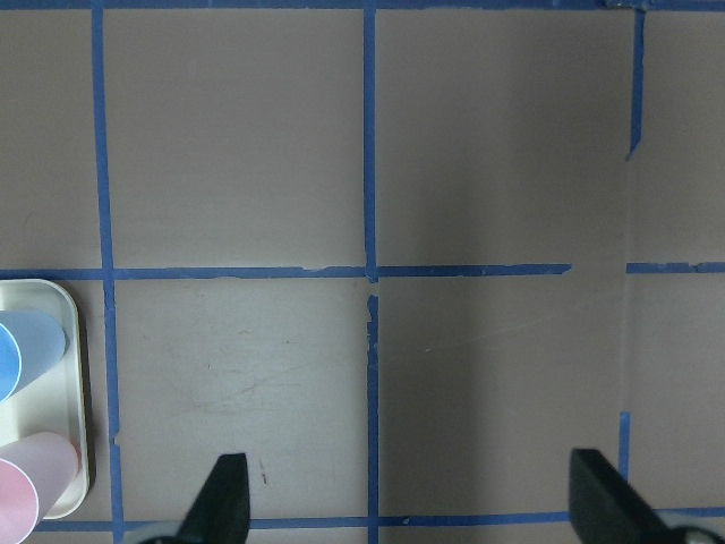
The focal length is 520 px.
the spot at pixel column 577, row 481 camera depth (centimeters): 14.0
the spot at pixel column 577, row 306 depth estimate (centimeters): 49.0
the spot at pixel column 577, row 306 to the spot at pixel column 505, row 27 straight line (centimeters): 26.2
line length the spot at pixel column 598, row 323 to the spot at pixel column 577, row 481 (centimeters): 38.6
